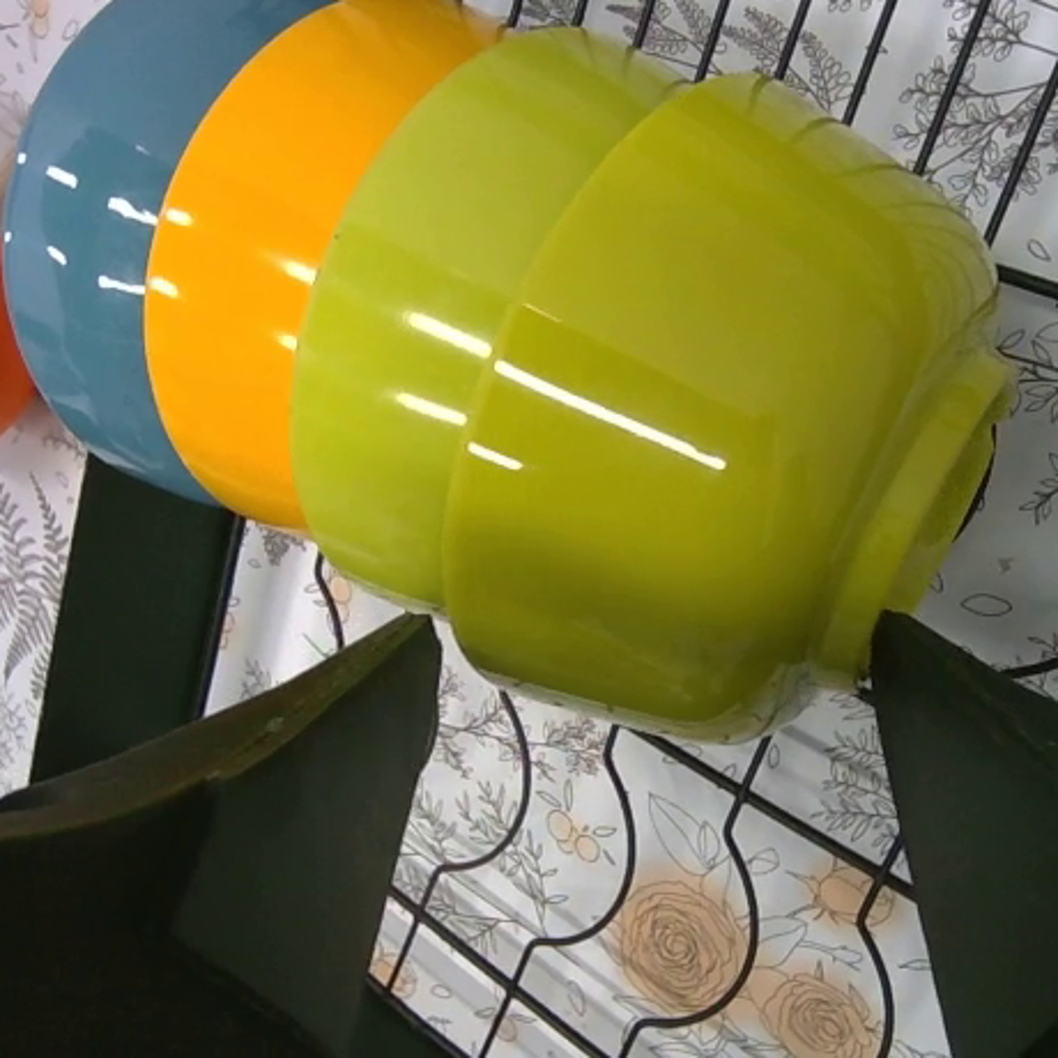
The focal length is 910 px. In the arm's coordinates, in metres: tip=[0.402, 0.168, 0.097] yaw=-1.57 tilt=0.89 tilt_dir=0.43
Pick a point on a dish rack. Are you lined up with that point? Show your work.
Dish rack: at (120, 573)
Going straight down, the gripper lands at: (652, 632)
Offset right in the picture: about -0.179 m
Offset up in the picture: about -0.006 m, ignoring height (the point only appears above the landing spot because of the viewpoint)
Picture right, in the arm's axes = (cos(yaw), sin(yaw)) = (cos(-1.57), sin(-1.57)) = (0.001, -1.000)
Picture up, in the arm's axes = (-sin(yaw), cos(yaw)) = (1.000, 0.001)
Move = offset right * picture right + offset up * picture up = -0.179 * (0.001, -1.000) + (-0.006) * (1.000, 0.001) = (-0.006, 0.179) m
Goal = tip + move = (0.402, 0.168) + (-0.006, 0.179) = (0.396, 0.347) m
Distance to move = sqrt((-0.006)^2 + 0.179^2) = 0.179 m
Lined up (within 0.02 m)? 0.179 >= 0.02, so no
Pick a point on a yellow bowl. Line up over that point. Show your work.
Yellow bowl: at (739, 403)
Going straight down, the gripper lands at: (652, 632)
Offset right in the picture: about 0.028 m
Offset up in the picture: about 0.037 m
Picture right, in the arm's axes = (cos(yaw), sin(yaw)) = (cos(-1.57), sin(-1.57)) = (0.001, -1.000)
Picture up, in the arm's axes = (-sin(yaw), cos(yaw)) = (1.000, 0.001)
Move = offset right * picture right + offset up * picture up = 0.028 * (0.001, -1.000) + 0.037 * (1.000, 0.001) = (0.037, -0.028) m
Goal = tip + move = (0.402, 0.168) + (0.037, -0.028) = (0.439, 0.140) m
Distance to move = sqrt(0.037^2 + (-0.028)^2) = 0.046 m
Already lined up (within 0.02 m)? 0.046 >= 0.02, so no
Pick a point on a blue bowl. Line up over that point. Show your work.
Blue bowl: at (136, 81)
Going straight down, the gripper lands at: (652, 632)
Offset right in the picture: about -0.074 m
Offset up in the picture: about 0.089 m
Picture right, in the arm's axes = (cos(yaw), sin(yaw)) = (cos(-1.57), sin(-1.57)) = (0.001, -1.000)
Picture up, in the arm's axes = (-sin(yaw), cos(yaw)) = (1.000, 0.001)
Move = offset right * picture right + offset up * picture up = -0.074 * (0.001, -1.000) + 0.089 * (1.000, 0.001) = (0.089, 0.074) m
Goal = tip + move = (0.402, 0.168) + (0.089, 0.074) = (0.491, 0.242) m
Distance to move = sqrt(0.089^2 + 0.074^2) = 0.116 m
Already lined up (within 0.02 m)? 0.116 >= 0.02, so no
